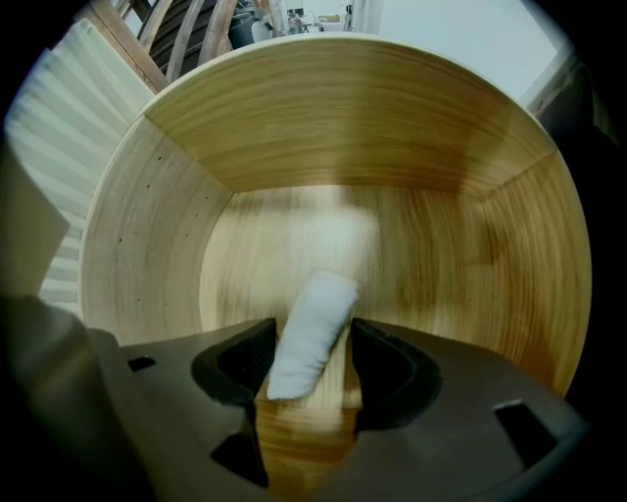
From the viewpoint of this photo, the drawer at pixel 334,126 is six centimetres away.
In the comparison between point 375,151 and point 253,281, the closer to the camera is point 375,151.
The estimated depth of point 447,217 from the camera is ten centimetres.
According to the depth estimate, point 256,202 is twelve centimetres from the camera.
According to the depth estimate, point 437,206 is ten centimetres from the camera.
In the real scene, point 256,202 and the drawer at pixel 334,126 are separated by nine centimetres, point to point.
